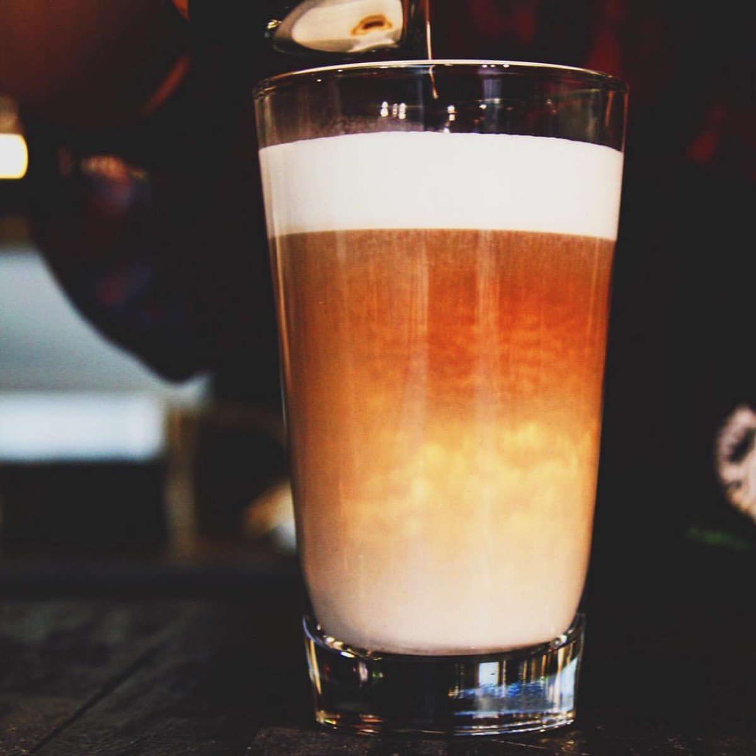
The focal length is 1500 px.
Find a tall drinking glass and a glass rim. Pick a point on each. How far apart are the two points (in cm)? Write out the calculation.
Tall drinking glass: pixel (441, 378), depth ≈ 32.7 cm
Glass rim: pixel (428, 67), depth ≈ 32.3 cm
Offset in the image plane ≈ 6.7 cm
Depth offset = 32.7 - 32.3 = 0.4 cm
Straight-line distance = sqrt(offset in the image plane^2 + depth offset^2) = sqrt(6.7^2 + 0.4^2) = 6.7 cm
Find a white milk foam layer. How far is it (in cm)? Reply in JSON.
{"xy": [441, 183], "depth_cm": 32.3}
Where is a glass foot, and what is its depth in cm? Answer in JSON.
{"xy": [445, 688], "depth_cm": 32.6}
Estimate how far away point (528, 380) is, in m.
0.330
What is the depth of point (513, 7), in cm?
43.4
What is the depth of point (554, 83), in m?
0.329
